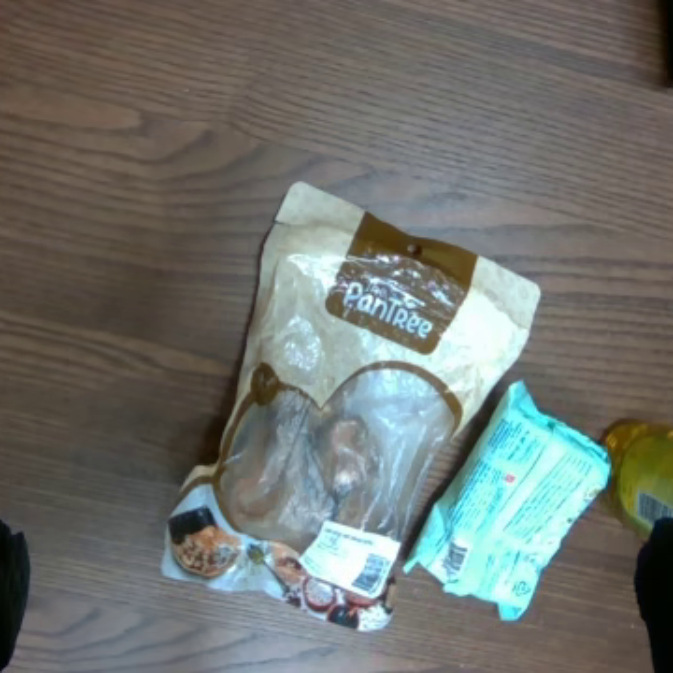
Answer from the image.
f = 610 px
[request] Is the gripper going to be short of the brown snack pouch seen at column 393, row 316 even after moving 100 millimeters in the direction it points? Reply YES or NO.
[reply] YES
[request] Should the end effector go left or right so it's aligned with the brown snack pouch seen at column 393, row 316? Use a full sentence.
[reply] With respect to the fingers, the brown snack pouch seen at column 393, row 316 is located on the right.
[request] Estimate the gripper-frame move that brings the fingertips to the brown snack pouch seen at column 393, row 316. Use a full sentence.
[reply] The gripper should go 46 millimeters right, 65 millimeters down and 236 millimeters forward.
